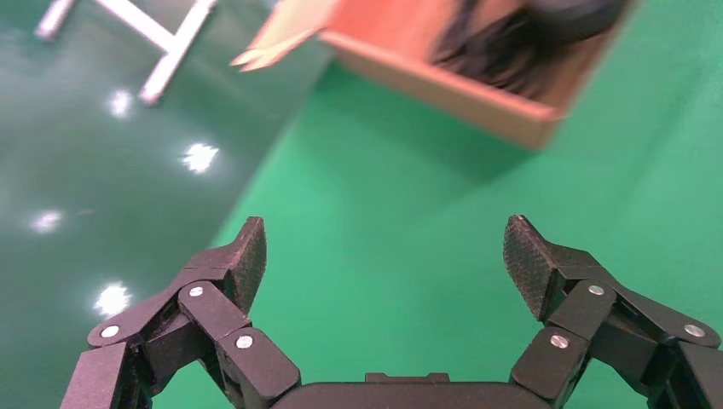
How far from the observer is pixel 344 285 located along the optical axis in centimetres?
28.1

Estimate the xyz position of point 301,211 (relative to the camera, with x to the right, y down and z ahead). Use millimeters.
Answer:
(-47, 7, 314)

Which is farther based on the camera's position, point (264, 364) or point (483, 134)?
point (483, 134)

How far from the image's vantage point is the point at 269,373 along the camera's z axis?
0.252 feet

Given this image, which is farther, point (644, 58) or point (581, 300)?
point (644, 58)

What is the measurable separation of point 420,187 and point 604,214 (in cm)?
11.4

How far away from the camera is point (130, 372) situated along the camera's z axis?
8.5 centimetres

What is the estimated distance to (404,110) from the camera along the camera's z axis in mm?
290

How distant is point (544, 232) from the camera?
0.232 meters

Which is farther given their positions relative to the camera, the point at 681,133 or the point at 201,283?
the point at 681,133

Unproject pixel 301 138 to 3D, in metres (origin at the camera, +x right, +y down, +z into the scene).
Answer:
(-0.049, -0.059, 0.328)

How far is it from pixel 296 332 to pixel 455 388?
0.239m

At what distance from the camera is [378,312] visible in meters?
0.265

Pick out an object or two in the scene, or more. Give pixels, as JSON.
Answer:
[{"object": "box", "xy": [477, 102]}]

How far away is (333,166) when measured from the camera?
308mm

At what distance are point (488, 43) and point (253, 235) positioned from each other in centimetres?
21.4

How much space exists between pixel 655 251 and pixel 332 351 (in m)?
0.214

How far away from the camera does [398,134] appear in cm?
28.9
